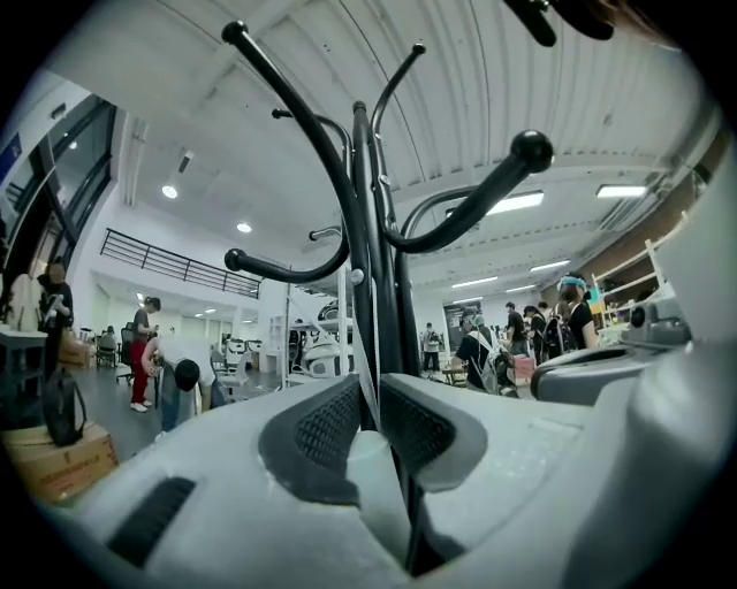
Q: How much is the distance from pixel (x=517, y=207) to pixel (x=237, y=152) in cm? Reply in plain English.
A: That's roughly 298 centimetres.
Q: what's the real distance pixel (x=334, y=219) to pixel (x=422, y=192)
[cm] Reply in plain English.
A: About 121 centimetres apart.
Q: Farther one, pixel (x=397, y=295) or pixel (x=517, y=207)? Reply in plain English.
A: That's pixel (x=517, y=207).
